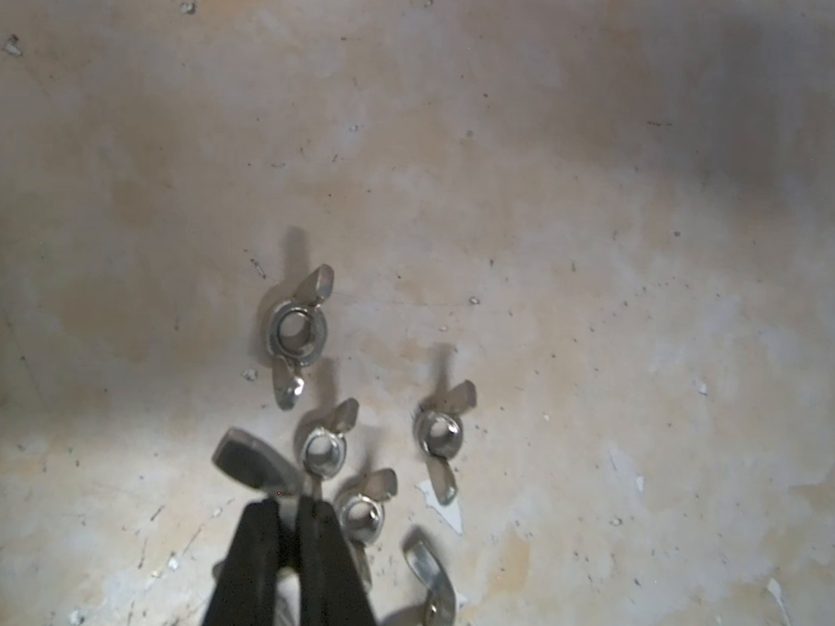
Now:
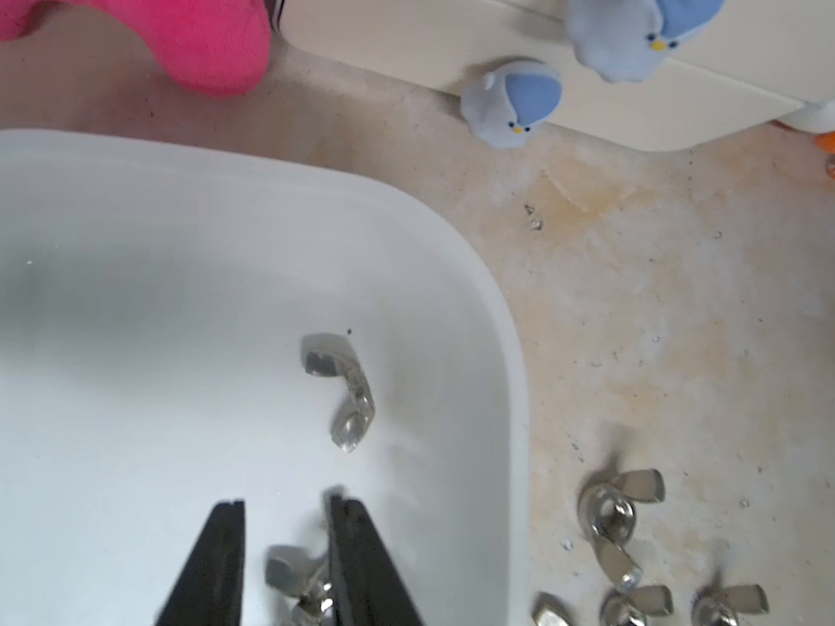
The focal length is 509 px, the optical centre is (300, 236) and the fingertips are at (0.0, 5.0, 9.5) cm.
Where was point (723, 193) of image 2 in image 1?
out of view
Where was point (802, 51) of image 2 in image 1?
out of view
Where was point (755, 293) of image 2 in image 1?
[477, 65]
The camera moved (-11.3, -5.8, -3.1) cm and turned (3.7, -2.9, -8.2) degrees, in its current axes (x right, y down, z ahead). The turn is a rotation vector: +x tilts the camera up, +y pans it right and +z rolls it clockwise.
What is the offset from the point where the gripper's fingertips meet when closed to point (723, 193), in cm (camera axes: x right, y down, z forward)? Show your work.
Match in image 1: out of view, so can't triangulate
Depth by eye ≈ 22.1 cm
Right of the camera = (x − centre x) × depth ÷ focal length = (723 − 300) × 22.1 ÷ 509 = 18.4 cm
Down from the camera = (y − centre y) × depth ÷ focal length = (193 − 236) × 22.1 ÷ 509 = -1.9 cm
Offset = (right, down, depth) − fingertips = (18.4, -1.9, 22.1) − (0.0, 5.0, 9.5) = (18.4, -6.9, 12.6) cm
Between the fingers? no
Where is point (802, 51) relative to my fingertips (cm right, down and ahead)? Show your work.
Match in image 1: out of view, so can't triangulate
Depth by eye ≈ 14.1 cm
Right of the camera ≈ 14.0 cm
Down from the camera ≈ -4.8 cm
Offset = (right, down, depth) − fingertips = (14.0, -4.8, 14.1) − (0.0, 5.0, 9.5) = (14.0, -9.8, 4.6) cm
Between the fingers? no
